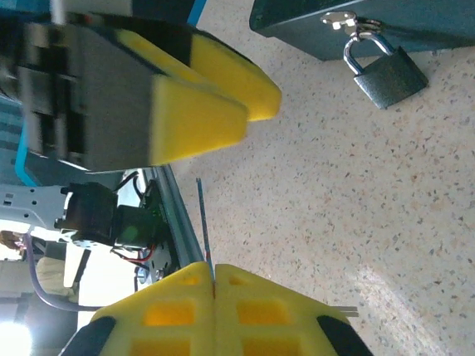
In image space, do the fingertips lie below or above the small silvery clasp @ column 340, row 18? below
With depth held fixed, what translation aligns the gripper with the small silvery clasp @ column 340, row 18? 2.8 inches to the right; 2.5 inches up
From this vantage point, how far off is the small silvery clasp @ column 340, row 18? 7.2 inches
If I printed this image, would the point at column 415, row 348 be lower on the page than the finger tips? yes
